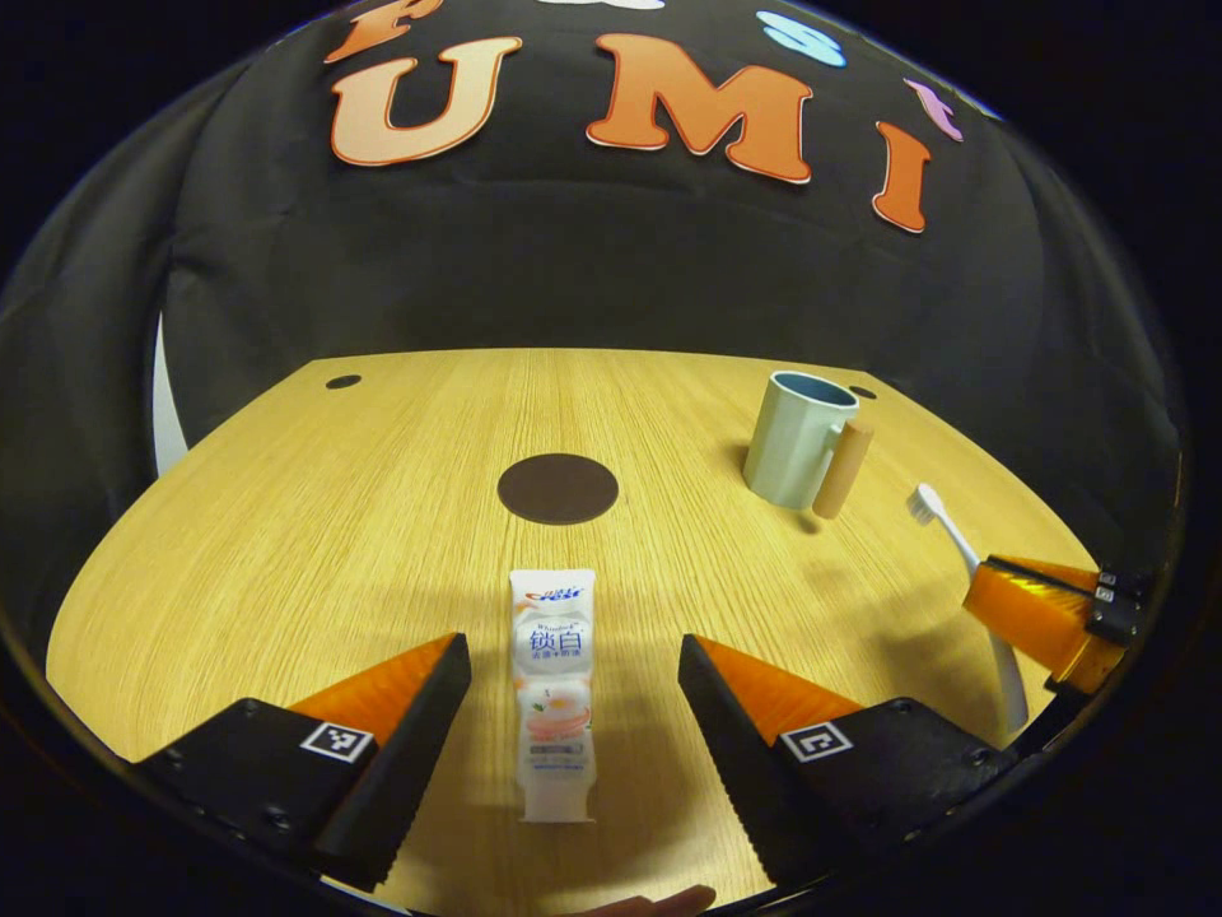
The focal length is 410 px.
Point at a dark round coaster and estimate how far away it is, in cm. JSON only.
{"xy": [559, 488], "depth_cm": 34.0}
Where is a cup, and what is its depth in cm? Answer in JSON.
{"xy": [801, 437], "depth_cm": 27.2}
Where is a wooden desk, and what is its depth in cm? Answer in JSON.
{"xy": [331, 548], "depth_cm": 26.7}
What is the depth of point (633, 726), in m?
0.164
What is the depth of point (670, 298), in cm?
61.2
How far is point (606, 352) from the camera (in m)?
0.664
